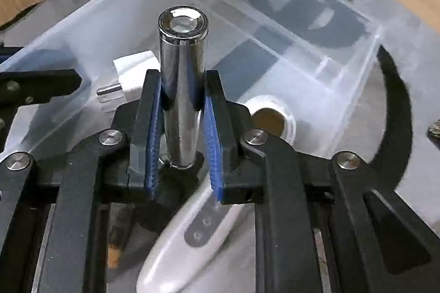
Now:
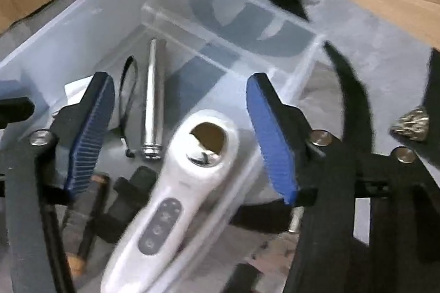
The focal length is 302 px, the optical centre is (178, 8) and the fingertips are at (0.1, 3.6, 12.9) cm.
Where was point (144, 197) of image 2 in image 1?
[193, 183]
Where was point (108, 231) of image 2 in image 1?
[152, 219]
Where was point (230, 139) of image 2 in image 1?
[289, 127]
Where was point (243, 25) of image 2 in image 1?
[295, 12]
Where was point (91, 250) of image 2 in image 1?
[130, 239]
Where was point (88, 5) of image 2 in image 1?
out of view
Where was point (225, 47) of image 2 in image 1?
[278, 32]
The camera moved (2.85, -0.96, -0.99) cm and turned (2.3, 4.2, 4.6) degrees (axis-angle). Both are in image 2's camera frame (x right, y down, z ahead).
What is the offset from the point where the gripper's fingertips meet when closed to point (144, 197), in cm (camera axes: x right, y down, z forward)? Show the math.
In image 1: (193, 183)
Lens distortion: too large to triangulate
Depth by eye ≈ 16.2 cm
Right of the camera ≈ -2.1 cm
Down from the camera ≈ 11.9 cm
Offset = (right, down, depth) - fingertips = (-2.1, 11.9, 16.2) - (0.1, 3.6, 12.9) = (-2.2, 8.3, 3.3) cm
Between the fingers? no
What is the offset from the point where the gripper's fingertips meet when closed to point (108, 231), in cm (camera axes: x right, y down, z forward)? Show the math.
In image 1: (152, 219)
Lens distortion: too large to triangulate
Depth by eye ≈ 14.7 cm
Right of the camera ≈ -4.3 cm
Down from the camera ≈ 14.0 cm
Offset = (right, down, depth) - fingertips = (-4.3, 14.0, 14.7) - (0.1, 3.6, 12.9) = (-4.4, 10.4, 1.8) cm
Between the fingers? no
